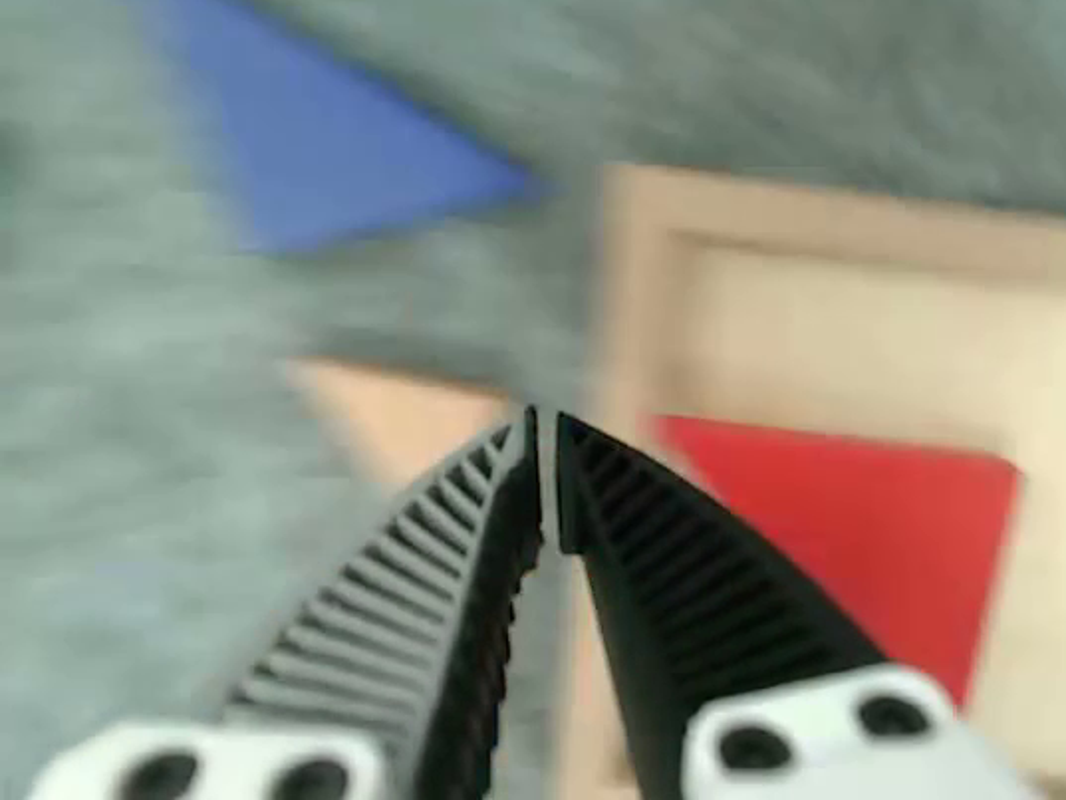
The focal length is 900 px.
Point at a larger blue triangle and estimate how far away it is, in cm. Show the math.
Pixel: (298, 137)
Endpoints: (244, 224), (346, 59)
Apparent span = sqrt((346 - 244)^2 + (224 - 59)^2) = 194 px
True span: about 2.9 cm
Distance = focal length * true span / apparent span = 900 * 2.9 / 194 = 13.5 cm
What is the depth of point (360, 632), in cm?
8.5
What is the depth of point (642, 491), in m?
0.109
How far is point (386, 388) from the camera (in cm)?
13.9
